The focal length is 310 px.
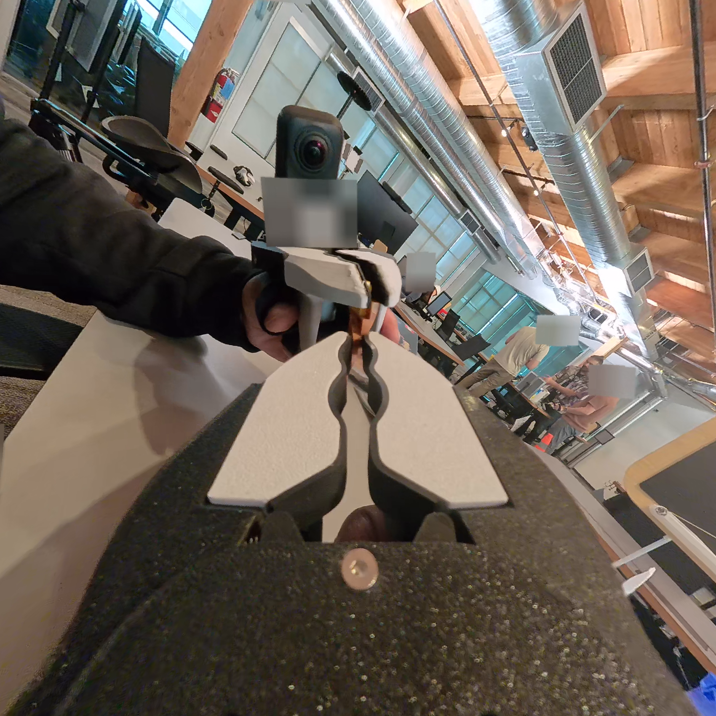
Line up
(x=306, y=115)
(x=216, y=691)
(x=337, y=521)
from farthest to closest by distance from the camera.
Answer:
(x=337, y=521) > (x=306, y=115) > (x=216, y=691)

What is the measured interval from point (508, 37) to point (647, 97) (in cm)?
120.0

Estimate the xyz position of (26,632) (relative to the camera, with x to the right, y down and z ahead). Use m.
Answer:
(-0.123, 0.102, 0.113)

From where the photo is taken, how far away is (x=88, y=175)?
0.887 ft

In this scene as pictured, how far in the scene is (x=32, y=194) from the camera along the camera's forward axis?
0.24 metres

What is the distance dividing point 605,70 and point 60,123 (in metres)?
4.08

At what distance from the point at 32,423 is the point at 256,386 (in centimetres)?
16.1

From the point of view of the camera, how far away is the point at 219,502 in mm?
63

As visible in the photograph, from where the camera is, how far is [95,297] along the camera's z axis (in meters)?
0.27

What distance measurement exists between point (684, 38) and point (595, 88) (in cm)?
69.7

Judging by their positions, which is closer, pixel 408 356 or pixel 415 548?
pixel 415 548

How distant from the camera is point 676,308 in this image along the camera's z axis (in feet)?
14.91

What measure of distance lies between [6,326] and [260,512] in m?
0.41

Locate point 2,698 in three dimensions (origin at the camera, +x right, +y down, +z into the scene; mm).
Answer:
(-117, 112, 101)

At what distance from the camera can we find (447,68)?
173.06 inches

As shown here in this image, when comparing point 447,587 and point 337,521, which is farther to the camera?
point 337,521

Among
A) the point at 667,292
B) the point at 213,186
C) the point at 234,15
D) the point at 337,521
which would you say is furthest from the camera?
the point at 667,292

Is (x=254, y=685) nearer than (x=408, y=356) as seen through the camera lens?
Yes

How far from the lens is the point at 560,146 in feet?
8.79

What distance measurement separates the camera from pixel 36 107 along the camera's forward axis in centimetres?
35.4

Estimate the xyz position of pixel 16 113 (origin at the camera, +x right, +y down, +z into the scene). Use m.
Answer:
(-2.621, -1.869, 2.353)

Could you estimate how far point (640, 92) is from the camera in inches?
93.22

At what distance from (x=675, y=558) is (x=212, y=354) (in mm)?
2870
